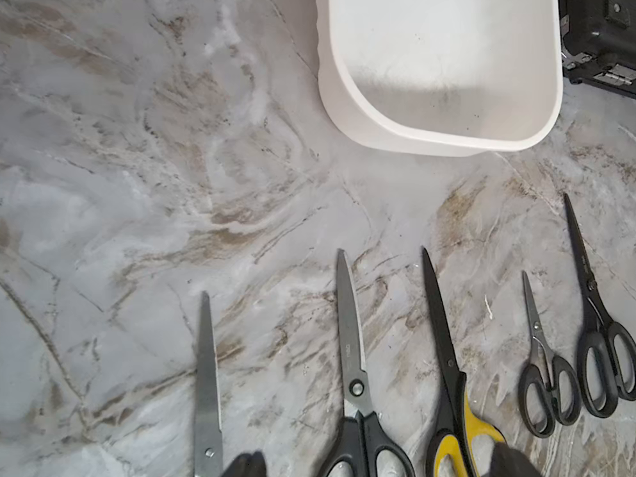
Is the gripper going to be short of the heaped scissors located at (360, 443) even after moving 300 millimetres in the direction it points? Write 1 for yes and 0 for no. 0
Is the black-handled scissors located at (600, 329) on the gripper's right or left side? right
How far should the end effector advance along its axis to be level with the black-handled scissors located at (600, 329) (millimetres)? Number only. 224
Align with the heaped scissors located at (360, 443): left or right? left
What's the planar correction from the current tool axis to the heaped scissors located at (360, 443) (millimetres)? left 13 / down 145
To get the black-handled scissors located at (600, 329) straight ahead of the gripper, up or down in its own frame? down
